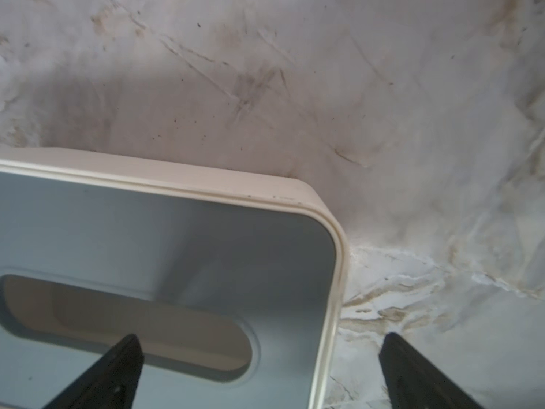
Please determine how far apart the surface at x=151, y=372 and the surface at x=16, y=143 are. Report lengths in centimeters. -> 15.5
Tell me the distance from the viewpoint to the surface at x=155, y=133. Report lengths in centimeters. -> 14.0
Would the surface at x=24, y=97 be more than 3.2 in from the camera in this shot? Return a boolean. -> True
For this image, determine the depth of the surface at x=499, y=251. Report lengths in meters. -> 0.145
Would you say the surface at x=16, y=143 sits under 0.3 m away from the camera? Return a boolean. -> True
